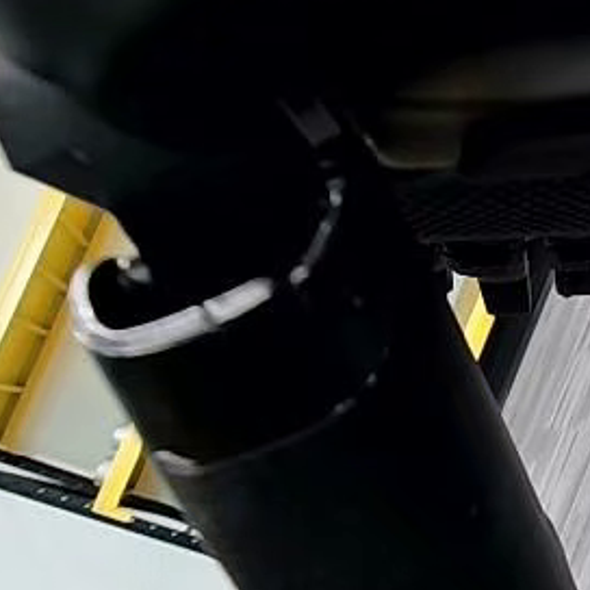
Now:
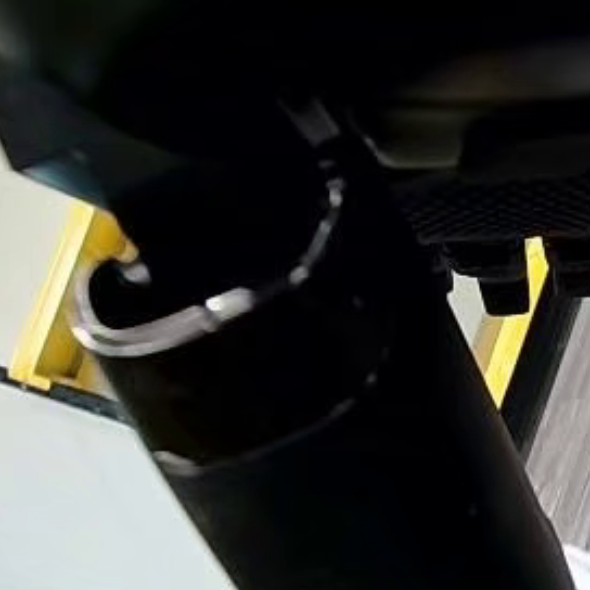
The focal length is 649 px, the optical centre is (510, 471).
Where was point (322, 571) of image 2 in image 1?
on the gripper
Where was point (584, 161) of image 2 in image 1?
on the gripper
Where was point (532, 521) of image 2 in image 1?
on the gripper
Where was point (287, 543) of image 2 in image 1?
on the gripper
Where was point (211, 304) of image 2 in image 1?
on the gripper
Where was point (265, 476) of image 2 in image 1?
on the gripper
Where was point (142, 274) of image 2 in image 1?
on the gripper
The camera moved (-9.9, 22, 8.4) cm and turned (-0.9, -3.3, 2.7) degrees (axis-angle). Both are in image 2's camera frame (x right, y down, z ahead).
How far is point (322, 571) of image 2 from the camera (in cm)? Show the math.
In image 1: it moves with the camera, so can't triangulate
Estimated depth ≈ 6.6 cm
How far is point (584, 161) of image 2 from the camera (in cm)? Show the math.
In image 1: it moves with the camera, so can't triangulate
Estimated depth ≈ 6.4 cm
